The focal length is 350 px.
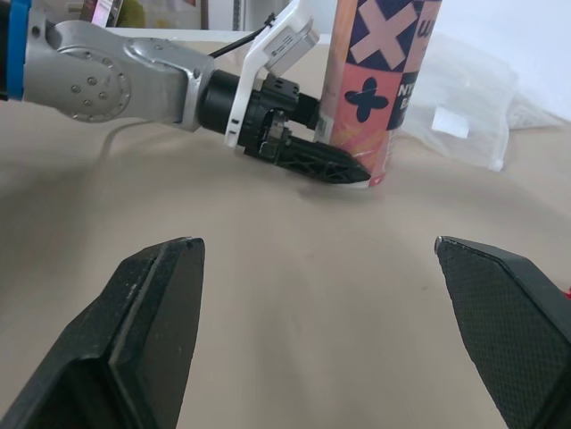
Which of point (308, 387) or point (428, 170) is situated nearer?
point (308, 387)

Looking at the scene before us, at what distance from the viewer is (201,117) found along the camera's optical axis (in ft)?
0.898

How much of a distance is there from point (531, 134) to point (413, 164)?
0.215m

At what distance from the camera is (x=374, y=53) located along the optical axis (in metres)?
0.228

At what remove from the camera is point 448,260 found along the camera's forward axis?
95 mm

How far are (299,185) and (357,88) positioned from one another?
0.275ft

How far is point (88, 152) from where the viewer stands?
0.943 ft

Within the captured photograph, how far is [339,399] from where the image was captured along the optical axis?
0.146 m

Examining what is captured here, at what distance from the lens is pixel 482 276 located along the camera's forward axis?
79 mm

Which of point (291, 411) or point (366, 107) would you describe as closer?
point (291, 411)

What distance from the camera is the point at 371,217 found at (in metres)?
0.256

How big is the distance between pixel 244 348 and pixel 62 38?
22.2 centimetres

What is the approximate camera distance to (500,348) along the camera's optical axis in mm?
72

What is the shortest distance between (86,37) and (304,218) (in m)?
0.188

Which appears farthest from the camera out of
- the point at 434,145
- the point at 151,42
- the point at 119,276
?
the point at 434,145

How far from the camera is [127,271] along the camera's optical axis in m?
0.070

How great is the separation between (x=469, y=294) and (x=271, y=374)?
9.9 centimetres

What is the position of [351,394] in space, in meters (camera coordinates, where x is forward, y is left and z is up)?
(0.148, -0.027, -0.076)

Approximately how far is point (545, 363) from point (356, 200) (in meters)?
0.216

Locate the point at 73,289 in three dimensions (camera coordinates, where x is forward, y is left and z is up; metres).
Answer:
(0.178, 0.109, -0.038)

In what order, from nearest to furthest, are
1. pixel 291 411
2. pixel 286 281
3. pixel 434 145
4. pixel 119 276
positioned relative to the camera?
pixel 119 276
pixel 291 411
pixel 286 281
pixel 434 145

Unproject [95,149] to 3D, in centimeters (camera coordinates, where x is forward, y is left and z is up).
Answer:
(29.3, 16.0, 5.4)

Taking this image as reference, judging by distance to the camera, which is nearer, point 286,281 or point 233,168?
point 286,281
